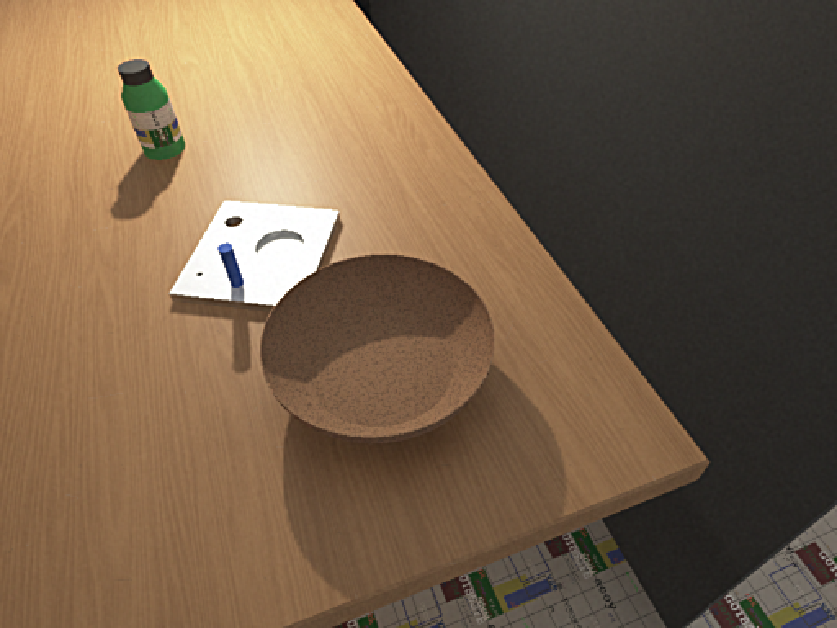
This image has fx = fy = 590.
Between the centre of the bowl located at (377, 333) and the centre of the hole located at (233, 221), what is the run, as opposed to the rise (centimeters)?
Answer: 22.0 centimetres
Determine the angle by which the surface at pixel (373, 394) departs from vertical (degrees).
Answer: 90°
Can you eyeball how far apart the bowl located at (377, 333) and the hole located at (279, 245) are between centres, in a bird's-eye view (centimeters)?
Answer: 16.3 centimetres
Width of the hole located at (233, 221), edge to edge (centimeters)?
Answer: 1.8 centimetres
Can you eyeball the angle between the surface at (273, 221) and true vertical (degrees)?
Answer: 89°
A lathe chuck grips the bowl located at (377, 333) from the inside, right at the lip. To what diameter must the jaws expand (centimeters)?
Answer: 16.2 centimetres
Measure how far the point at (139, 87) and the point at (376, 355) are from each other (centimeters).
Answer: 37.9 centimetres
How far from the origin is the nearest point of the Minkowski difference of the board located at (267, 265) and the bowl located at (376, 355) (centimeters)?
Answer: 1.9 centimetres
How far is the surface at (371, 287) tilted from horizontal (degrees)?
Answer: 42°
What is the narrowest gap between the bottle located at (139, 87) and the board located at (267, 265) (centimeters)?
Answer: 11.8 centimetres
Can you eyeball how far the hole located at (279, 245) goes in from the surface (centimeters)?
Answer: 0.6 centimetres
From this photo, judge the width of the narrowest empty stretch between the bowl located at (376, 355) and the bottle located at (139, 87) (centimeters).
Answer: 29.0 centimetres
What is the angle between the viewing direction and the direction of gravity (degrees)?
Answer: 42°
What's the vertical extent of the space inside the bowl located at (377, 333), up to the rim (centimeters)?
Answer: 3.4 centimetres
